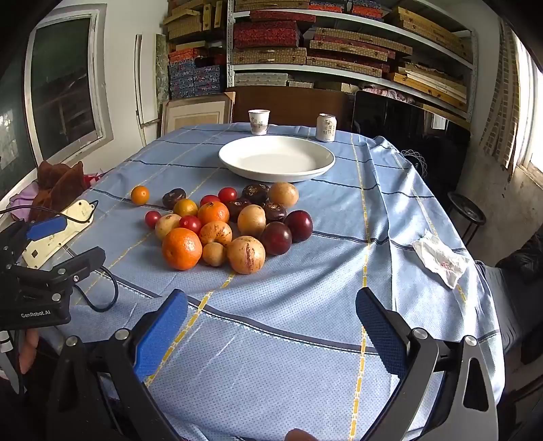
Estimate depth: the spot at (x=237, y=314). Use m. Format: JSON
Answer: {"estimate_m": 0.180}
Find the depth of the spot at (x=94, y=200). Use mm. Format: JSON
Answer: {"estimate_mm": 348}
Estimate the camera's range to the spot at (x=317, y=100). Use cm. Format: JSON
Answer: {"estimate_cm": 121.5}
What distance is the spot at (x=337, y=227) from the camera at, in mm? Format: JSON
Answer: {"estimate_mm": 303}
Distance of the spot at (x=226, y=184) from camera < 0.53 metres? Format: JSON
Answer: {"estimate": true}
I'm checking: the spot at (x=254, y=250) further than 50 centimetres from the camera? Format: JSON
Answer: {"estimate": false}
